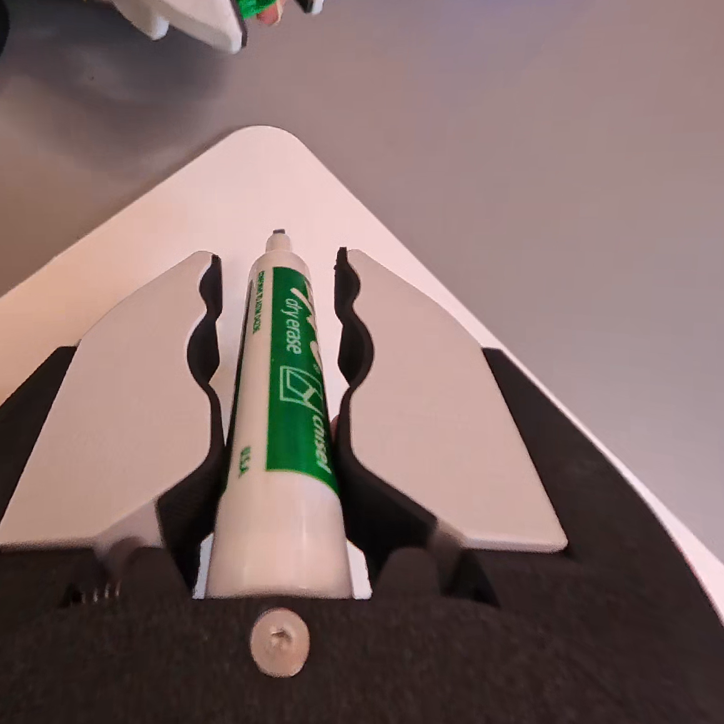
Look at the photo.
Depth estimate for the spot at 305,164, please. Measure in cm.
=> 20 cm.
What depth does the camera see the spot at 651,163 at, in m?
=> 0.22 m.
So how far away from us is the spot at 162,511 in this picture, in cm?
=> 7 cm.
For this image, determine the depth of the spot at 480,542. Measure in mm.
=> 70 mm.
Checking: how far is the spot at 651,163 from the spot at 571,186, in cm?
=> 4 cm.
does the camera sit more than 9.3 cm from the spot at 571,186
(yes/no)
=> Yes.
